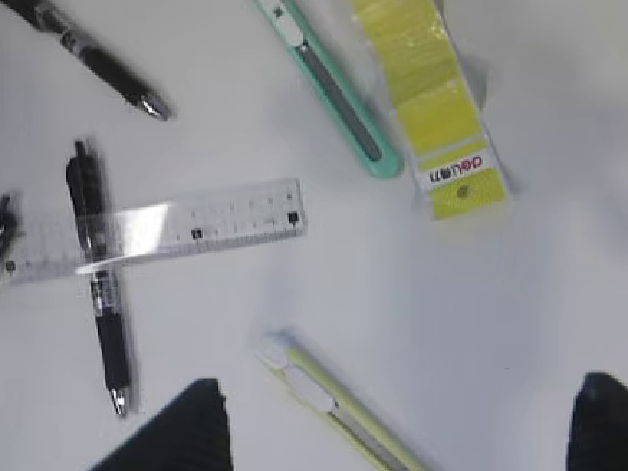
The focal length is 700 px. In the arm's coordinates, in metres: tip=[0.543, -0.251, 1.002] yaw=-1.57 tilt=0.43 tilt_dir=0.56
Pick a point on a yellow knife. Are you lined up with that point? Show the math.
Yellow knife: at (362, 432)
Spot straight below the gripper: (494, 275)
Error right in the picture ~ -0.060 m
Error up in the picture ~ -0.075 m
Picture right, in the arm's axes = (cos(yaw), sin(yaw)) = (cos(-1.57), sin(-1.57)) = (0.001, -1.000)
Picture up, in the arm's axes = (-sin(yaw), cos(yaw)) = (1.000, 0.001)
Move = error right * picture right + error up * picture up = -0.060 * (0.001, -1.000) + (-0.075) * (1.000, 0.001) = (-0.075, 0.060) m
Goal = tip + move = (0.543, -0.251) + (-0.075, 0.060) = (0.468, -0.191) m
Distance to move = sqrt((-0.075)**2 + 0.060**2) = 0.096 m
Lined up (within 0.02 m)? 0.096 >= 0.02, so no
